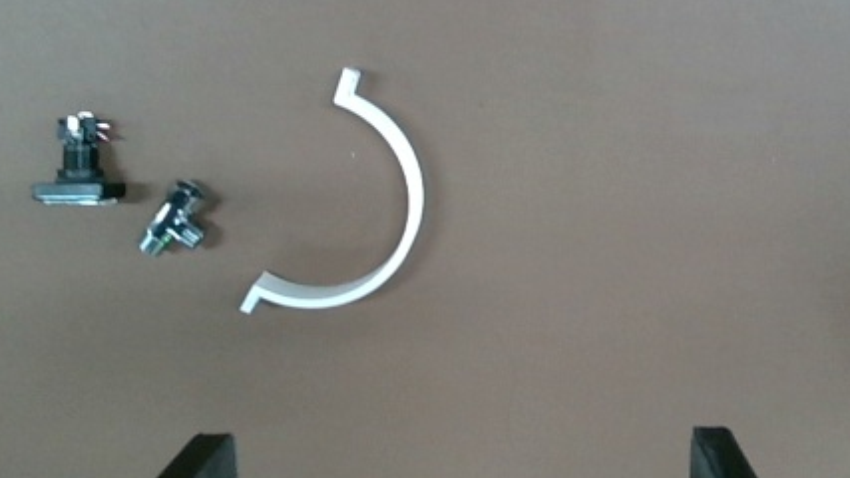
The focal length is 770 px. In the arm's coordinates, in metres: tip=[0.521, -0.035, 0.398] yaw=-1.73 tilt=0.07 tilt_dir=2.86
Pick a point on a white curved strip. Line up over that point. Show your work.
White curved strip: at (273, 287)
Going straight down, the gripper lands at: (506, 155)
Gap right in the picture ≈ -0.172 m
Gap up in the picture ≈ -0.094 m
Picture right, in the arm's axes = (cos(yaw), sin(yaw)) = (cos(-1.73), sin(-1.73)) = (-0.159, -0.987)
Picture up, in the arm's axes = (-sin(yaw), cos(yaw)) = (0.987, -0.159)
Move = gap right * picture right + gap up * picture up = -0.172 * (-0.159, -0.987) + (-0.094) * (0.987, -0.159) = (-0.065, 0.185) m
New position = tip + move = (0.521, -0.035) + (-0.065, 0.185) = (0.456, 0.150) m
Length of the move = sqrt((-0.065)^2 + 0.185^2) = 0.196 m
Lined up before moving (within 0.02 m)? 0.196 >= 0.02, so no
